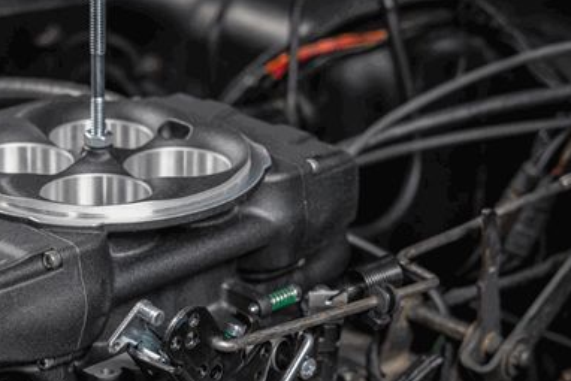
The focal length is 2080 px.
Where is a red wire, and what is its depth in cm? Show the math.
Pixel: (323, 50)
Endpoints: (263, 69), (386, 32)
Size in pixels = √((386 - 263)² + (69 - 32)²) = 128 px
Physical size ≈ 7.1 cm
Depth = focal length × physical size / size in pixels = 2080 × 7.1 / 128 = 115.4 cm
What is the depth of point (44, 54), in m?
1.172
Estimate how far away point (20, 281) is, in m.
0.773
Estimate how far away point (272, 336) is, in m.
0.843
